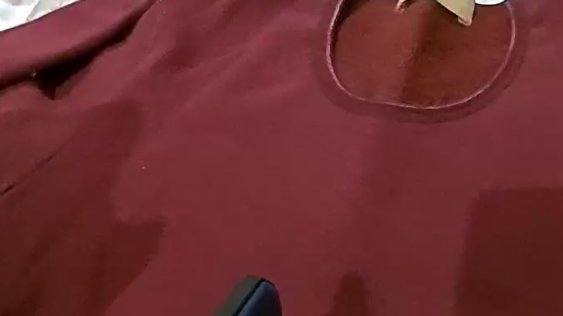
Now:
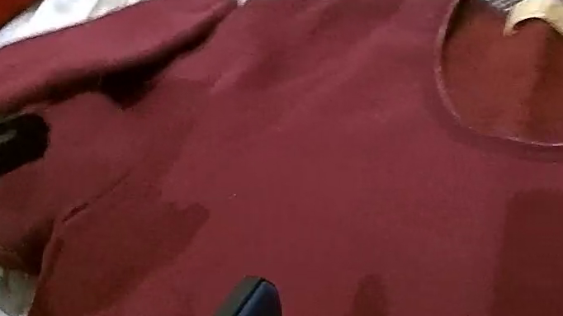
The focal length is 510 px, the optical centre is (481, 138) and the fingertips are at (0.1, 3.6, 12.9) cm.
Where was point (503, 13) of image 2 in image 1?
out of view
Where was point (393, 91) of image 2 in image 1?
[289, 68]
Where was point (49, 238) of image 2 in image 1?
out of view
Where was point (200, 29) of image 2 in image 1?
[123, 24]
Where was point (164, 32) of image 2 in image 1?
[92, 29]
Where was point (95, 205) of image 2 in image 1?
[25, 183]
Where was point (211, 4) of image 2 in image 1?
[135, 1]
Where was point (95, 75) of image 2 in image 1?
[29, 71]
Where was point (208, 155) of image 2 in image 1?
[125, 136]
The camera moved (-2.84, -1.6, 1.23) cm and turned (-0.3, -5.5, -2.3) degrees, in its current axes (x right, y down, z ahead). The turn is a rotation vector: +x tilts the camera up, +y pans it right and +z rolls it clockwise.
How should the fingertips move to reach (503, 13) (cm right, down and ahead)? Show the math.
Match in image 1: out of view, so can't triangulate
Estimated depth: about 26.1 cm
Right of the camera = (x - centre x) * depth / focal length = (503 - 481) * 26.1 / 510 = 1.1 cm
Down from the camera = (y - centre y) * depth / focal length = (13 - 138) * 26.1 / 510 = -6.4 cm
Offset = (right, down, depth) - fingertips = (1.1, -6.4, 26.1) - (0.1, 3.6, 12.9) = (1.0, -10.0, 13.2) cm
If I closed now, would that point be between the fingertips? no
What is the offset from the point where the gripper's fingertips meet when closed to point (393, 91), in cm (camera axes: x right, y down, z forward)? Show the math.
Match in image 1: (289, 68)
Lens distortion: too large to triangulate
Estimated depth: about 22.0 cm
Right of the camera = (x - centre x) * depth / focal length = (393 - 481) * 22.0 / 510 = -3.8 cm
Down from the camera = (y - centre y) * depth / focal length = (91 - 138) * 22.0 / 510 = -2.0 cm
Offset = (right, down, depth) - fingertips = (-3.8, -2.0, 22.0) - (0.1, 3.6, 12.9) = (-3.9, -5.6, 9.1) cm
If I closed now, would that point be between the fingertips? no
